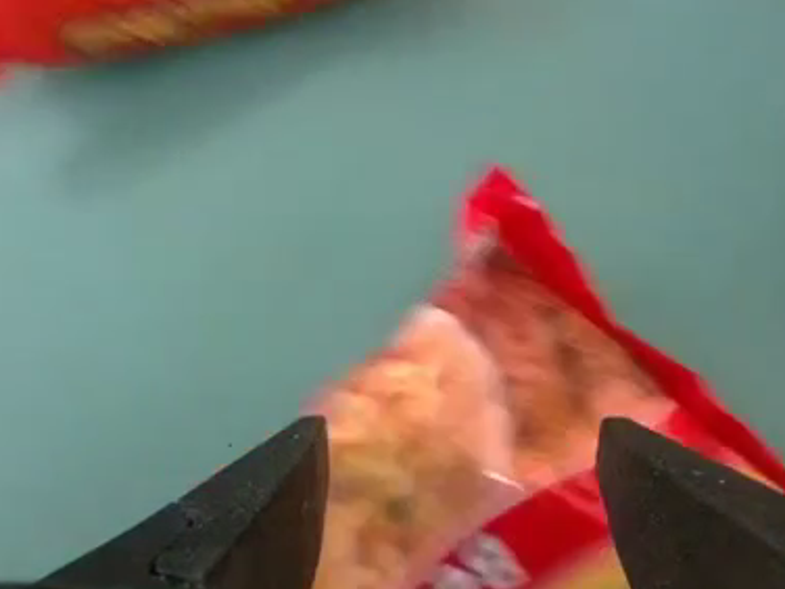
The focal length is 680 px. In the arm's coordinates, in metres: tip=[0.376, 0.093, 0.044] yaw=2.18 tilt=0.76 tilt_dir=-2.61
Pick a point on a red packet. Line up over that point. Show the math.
Red packet: pixel (514, 477)
Spot straight below the gripper: (458, 461)
Gap right in the image ≈ 0.009 m
Gap up in the image ≈ -0.003 m
Image right, in the arm's axes = (cos(yaw), sin(yaw)) = (cos(2.18), sin(2.18)) = (-0.572, 0.820)
Image up, in the arm's axes = (-sin(yaw), cos(yaw)) = (-0.820, -0.572)
Move = gap right × image right + gap up × image up = 0.009 × (-0.572, 0.820) + (-0.003) × (-0.820, -0.572) = (-0.003, 0.009) m
Target = tip + move = (0.376, 0.093) + (-0.003, 0.009) = (0.373, 0.102) m
Length of the move = √((-0.003)² + 0.009²) = 0.009 m
Lined up already (within 0.02 m)? 0.009 < 0.02, so yes
